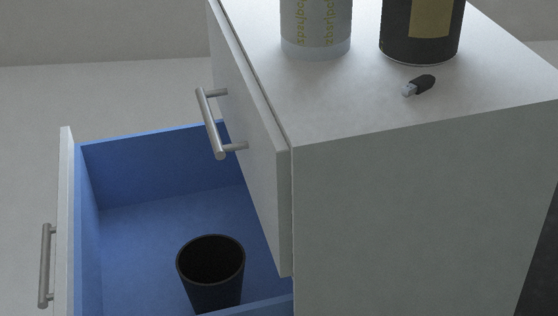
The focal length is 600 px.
The plug at (418, 85) sits 50.8 cm from the camera.
Of the cup at (210, 268) and point (188, 207), the lower depth value goes to the cup at (210, 268).
Of point (180, 309) and point (196, 157), the one with the larger depth is point (196, 157).
